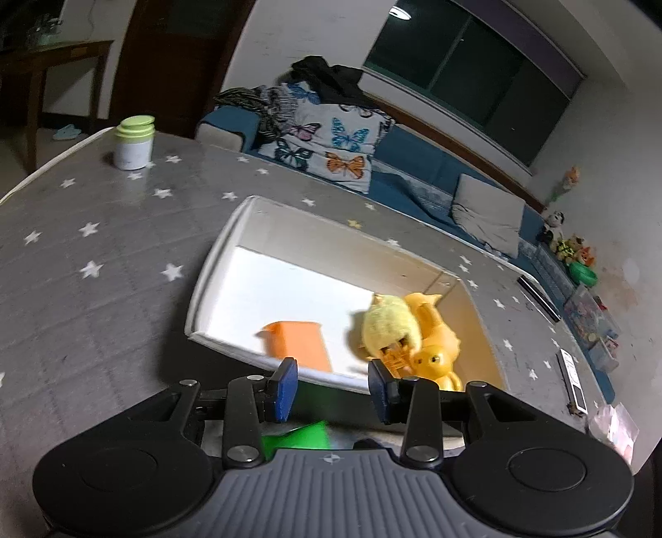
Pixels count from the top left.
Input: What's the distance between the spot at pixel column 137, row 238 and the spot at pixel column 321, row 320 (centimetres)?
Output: 22.2 cm
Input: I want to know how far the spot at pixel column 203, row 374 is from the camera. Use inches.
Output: The depth is 8.7 in.
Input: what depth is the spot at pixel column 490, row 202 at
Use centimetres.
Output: 186.0 cm or so.
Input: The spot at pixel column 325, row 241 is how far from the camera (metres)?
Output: Roughly 0.336 m from the viewpoint.
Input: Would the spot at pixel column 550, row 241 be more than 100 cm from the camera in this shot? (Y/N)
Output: Y
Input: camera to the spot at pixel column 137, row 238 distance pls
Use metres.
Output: Estimated at 0.285 m.
